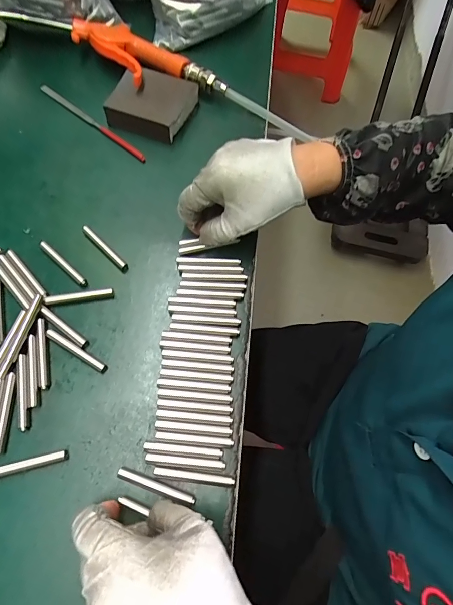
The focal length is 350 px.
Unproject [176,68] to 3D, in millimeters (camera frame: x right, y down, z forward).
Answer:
(-56, -262, 396)

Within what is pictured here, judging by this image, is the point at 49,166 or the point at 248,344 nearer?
the point at 248,344

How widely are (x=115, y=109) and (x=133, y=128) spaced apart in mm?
24

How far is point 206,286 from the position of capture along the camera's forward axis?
12.34 inches

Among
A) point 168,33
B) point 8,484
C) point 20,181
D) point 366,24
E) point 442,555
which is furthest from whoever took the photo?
point 366,24

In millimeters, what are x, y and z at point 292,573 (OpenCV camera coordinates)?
(64, 260, 339)

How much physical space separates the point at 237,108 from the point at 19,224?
0.26m

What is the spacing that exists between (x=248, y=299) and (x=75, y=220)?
18.1 centimetres

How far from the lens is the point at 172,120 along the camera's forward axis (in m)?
0.36

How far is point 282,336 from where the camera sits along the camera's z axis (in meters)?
0.45

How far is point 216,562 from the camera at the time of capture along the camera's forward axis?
0.631 feet

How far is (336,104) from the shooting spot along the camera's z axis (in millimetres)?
1660

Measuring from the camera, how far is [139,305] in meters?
0.31

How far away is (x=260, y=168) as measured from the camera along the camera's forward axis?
0.887 feet

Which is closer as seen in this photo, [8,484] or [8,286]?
[8,484]

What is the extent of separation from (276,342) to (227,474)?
20.4 centimetres

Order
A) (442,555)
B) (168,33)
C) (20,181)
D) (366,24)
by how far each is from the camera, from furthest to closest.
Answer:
1. (366,24)
2. (168,33)
3. (20,181)
4. (442,555)

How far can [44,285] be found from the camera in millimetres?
313

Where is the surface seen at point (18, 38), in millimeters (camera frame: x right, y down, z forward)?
(-250, -316, 422)

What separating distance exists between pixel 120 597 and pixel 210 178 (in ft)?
0.88

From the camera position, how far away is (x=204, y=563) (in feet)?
0.62

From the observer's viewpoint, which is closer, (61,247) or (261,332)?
(61,247)

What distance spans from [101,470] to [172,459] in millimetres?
53
